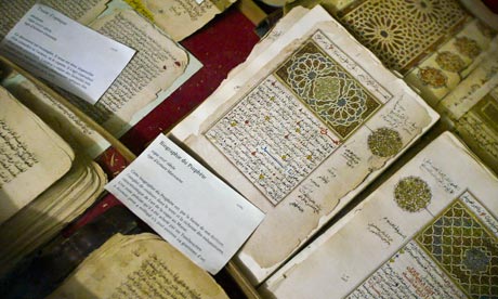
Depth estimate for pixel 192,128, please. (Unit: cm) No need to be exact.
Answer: 67
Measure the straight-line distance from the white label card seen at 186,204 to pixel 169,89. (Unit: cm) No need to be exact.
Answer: 14
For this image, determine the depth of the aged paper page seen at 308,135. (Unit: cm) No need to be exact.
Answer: 66
